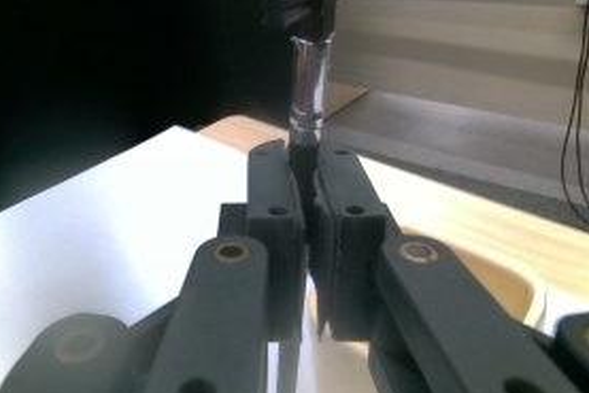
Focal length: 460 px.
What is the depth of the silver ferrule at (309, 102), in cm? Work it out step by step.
Actual span ~ 2.1 cm
Endpoints: (308, 145), (311, 41)
Span in the image = sqrt((311 - 308)**2 + (145 - 41)**2) = 104 px
Distance = focal length * actual span / span in the image = 460 * 2.1 / 104 = 9.3 cm
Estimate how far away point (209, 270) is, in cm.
6.6
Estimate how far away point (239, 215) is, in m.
0.090
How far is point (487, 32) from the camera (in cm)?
128.4
